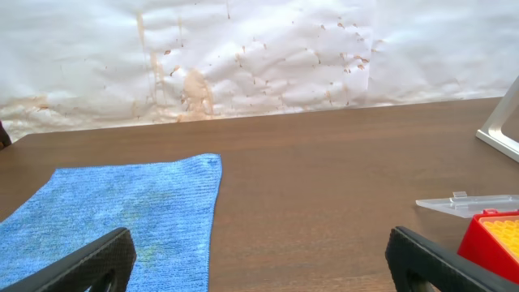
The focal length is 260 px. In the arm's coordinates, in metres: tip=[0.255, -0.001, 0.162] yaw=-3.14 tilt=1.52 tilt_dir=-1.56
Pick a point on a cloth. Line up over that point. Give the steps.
Cloth: pixel (154, 199)
Spot straight below the gripper: below the picture
Error right in the picture ≈ -0.169 m
Error up in the picture ≈ 0.213 m
Picture right, in the arm's axes = (cos(yaw), sin(yaw)) = (cos(-3.14), sin(-3.14)) = (-1.000, -0.002)
Picture up, in the arm's axes = (-sin(yaw), cos(yaw)) = (0.002, -1.000)
Move = error right × picture right + error up × picture up = -0.169 × (-1.000, -0.002) + 0.213 × (0.002, -1.000) = (0.169, -0.213) m
Goal = tip + move = (0.255, -0.001) + (0.169, -0.213) = (0.424, -0.214) m
Length of the move = √(0.169² + (-0.213)²) = 0.272 m
Already lined up (within 0.02 m)? 0.272 ≥ 0.02, so no
